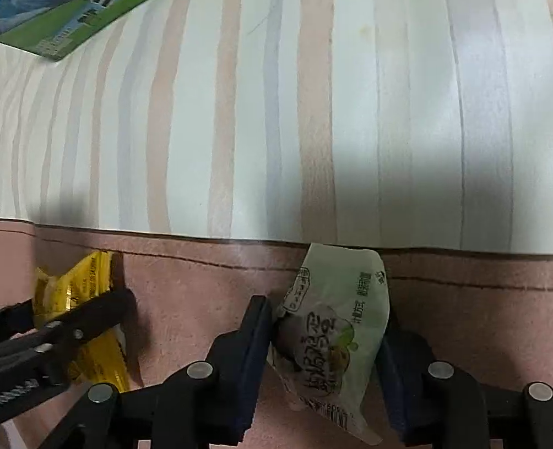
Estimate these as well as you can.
### How far off is point x=424, y=402 from whoever took this picture?
[1] 0.064m [2] 0.030m
1

### please estimate depth for point x=251, y=370
[1] 0.153m [2] 0.084m
2

### Measure point x=370, y=366 to point x=91, y=421, straight line.
[1] 0.078m [2] 0.050m
1

### What's the spatial distance between point x=251, y=370 and point x=98, y=267?
[1] 0.127m [2] 0.229m
1

### Who's closer to the camera, point x=98, y=267 or point x=287, y=341?
[1] point x=98, y=267 [2] point x=287, y=341
2

### From the camera, how far is point x=370, y=366?
[1] 0.036m [2] 0.058m [3] 0.093m [4] 0.149m
3

